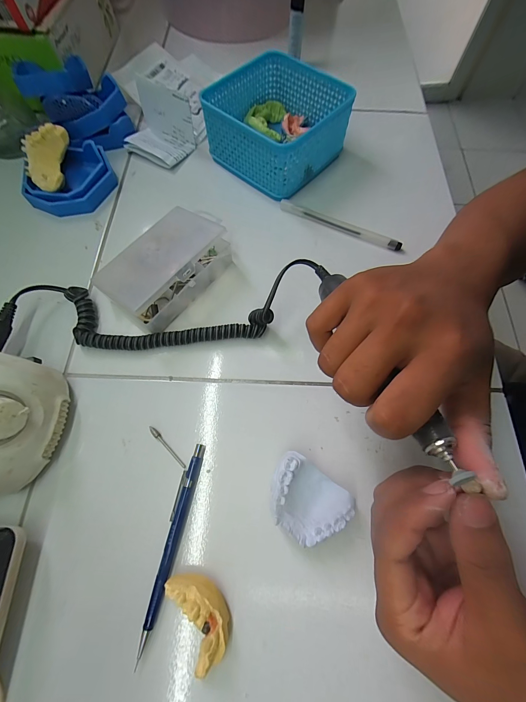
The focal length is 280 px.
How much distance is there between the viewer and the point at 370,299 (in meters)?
0.155

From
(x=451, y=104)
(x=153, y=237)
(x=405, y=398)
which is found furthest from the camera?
(x=451, y=104)

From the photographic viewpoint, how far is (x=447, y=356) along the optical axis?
128mm

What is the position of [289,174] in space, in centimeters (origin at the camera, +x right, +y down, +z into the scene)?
(2.9, -19.0, 31.5)

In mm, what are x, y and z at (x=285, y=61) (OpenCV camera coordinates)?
(26, -335, 343)

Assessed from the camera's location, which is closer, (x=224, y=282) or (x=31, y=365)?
(x=31, y=365)

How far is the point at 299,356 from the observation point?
26.4 centimetres

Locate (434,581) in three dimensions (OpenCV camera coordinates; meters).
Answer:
(0.096, 0.129, 0.153)

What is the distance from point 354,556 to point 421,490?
0.373 feet

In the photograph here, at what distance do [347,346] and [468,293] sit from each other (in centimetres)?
7.4

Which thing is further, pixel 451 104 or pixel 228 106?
pixel 451 104

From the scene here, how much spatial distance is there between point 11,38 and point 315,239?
0.401 meters

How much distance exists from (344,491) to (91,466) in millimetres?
200

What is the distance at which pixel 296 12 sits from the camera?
38.2 centimetres

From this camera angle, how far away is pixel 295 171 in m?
0.318

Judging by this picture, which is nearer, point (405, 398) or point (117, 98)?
point (405, 398)

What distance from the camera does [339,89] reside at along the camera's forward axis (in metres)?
0.326

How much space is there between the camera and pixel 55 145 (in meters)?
0.315

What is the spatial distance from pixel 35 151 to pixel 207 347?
11.55 inches

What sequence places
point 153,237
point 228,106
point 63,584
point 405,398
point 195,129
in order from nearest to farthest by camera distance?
point 405,398
point 63,584
point 153,237
point 228,106
point 195,129

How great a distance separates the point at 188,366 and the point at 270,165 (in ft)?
0.749

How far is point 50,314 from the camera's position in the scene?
0.945 feet

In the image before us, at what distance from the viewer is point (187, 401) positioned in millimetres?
254
